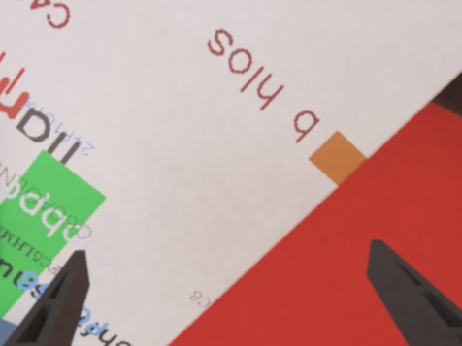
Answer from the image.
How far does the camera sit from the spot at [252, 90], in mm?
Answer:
214
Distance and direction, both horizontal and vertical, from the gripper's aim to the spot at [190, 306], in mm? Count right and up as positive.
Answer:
(-12, -76)
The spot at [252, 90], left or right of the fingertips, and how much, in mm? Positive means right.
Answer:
16
